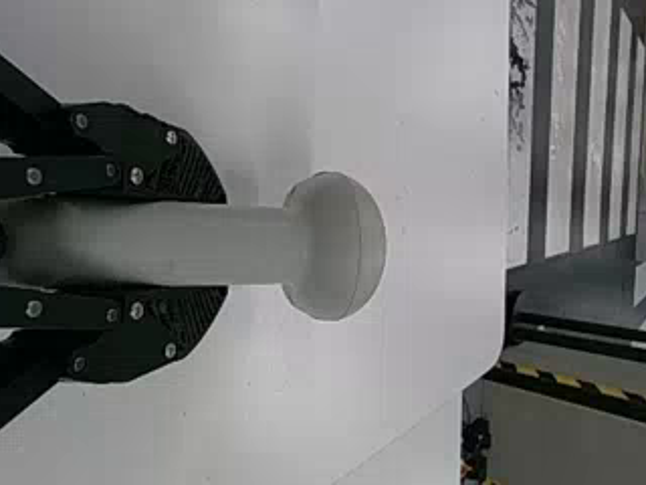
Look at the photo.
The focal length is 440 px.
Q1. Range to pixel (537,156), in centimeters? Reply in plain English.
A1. Measured from the camera, pixel (537,156) is 259.3 cm away.

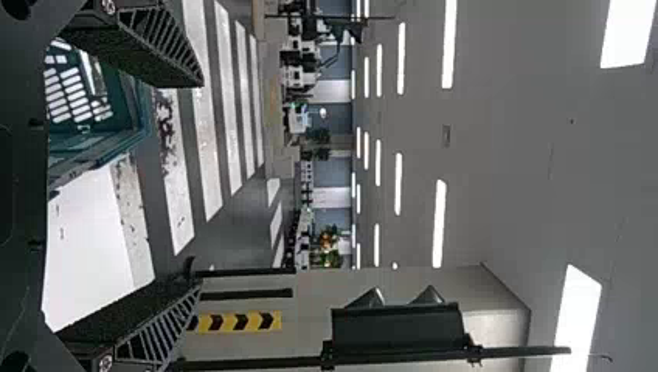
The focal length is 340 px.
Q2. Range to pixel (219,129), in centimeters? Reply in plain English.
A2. Measured from the camera, pixel (219,129) is 374.2 cm away.

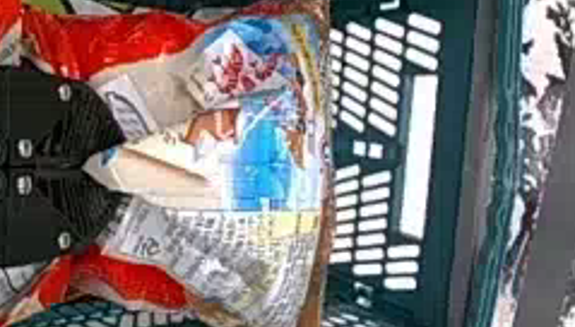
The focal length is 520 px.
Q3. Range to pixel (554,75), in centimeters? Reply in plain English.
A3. Measured from the camera, pixel (554,75) is 182.4 cm away.

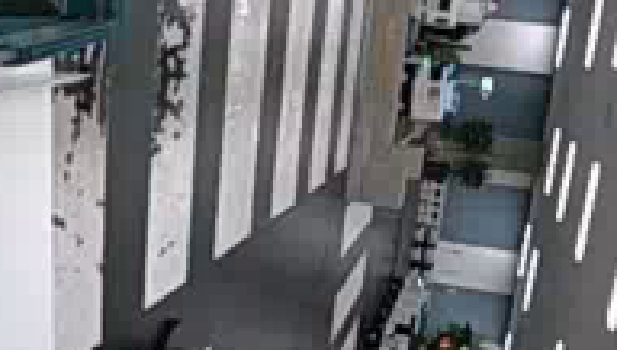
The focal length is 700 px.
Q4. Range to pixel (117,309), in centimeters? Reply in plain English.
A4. Measured from the camera, pixel (117,309) is 252.6 cm away.

